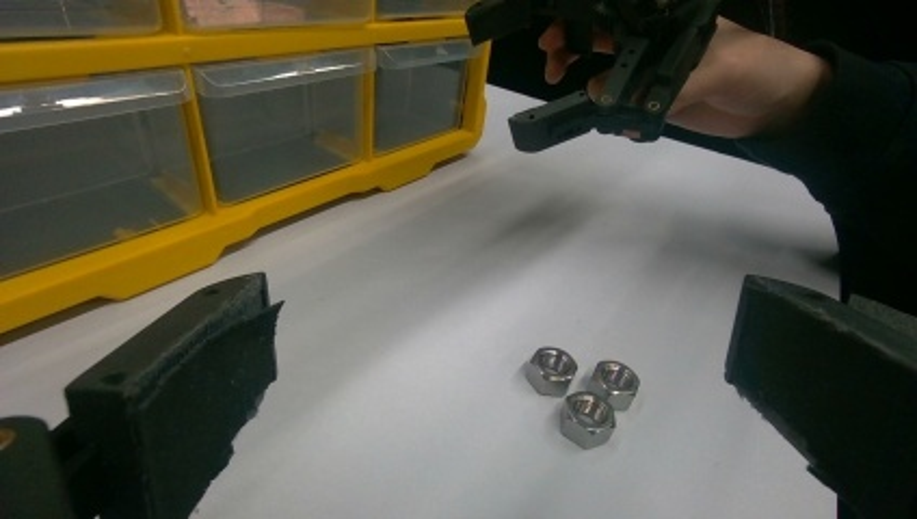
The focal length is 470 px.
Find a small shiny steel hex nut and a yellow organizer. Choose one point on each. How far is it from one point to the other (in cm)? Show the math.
Small shiny steel hex nut: at (613, 383), depth ≈ 21.8 cm
Yellow organizer: at (133, 78), depth ≈ 20.5 cm
Difference across the image ≈ 25.6 cm
Depth difference = 21.8 − 20.5 = 1.3 cm
Straight-line distance = √(difference across the image² + depth difference²) = √(25.6² + 1.3²) = 25.6 cm
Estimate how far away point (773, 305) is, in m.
0.083
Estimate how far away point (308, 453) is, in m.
0.185
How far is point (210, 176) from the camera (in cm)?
25.8
